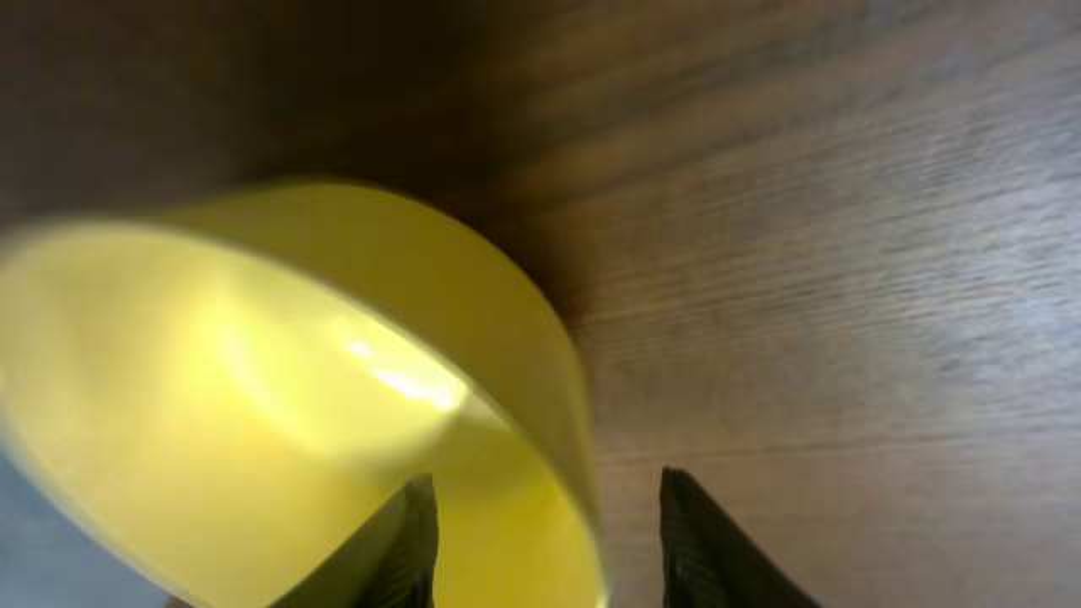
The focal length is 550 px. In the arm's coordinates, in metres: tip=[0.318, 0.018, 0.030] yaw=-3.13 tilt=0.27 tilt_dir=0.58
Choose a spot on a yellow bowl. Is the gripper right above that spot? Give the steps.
Yellow bowl: at (282, 347)
Where the gripper would land: (571, 372)
Offset right in the image ≈ -0.074 m
Offset up in the image ≈ -0.005 m (as if seen from straight overhead; perspective puts the point's pixel above the landing spot)
Image right, in the arm's axes = (cos(yaw), sin(yaw)) = (cos(-3.13), sin(-3.13)) = (-1.000, -0.012)
Image up, in the arm's axes = (-sin(yaw), cos(yaw)) = (0.012, -1.000)
Move = offset right × image right + offset up × image up = -0.074 × (-1.000, -0.012) + (-0.005) × (0.012, -1.000) = (0.074, 0.006) m
New position = tip + move = (0.318, 0.018) + (0.074, 0.006) = (0.392, 0.024) m
Distance to move = √(0.074² + 0.006²) = 0.074 m
Lined up (within 0.02 m)? 0.074 ≥ 0.02, so no
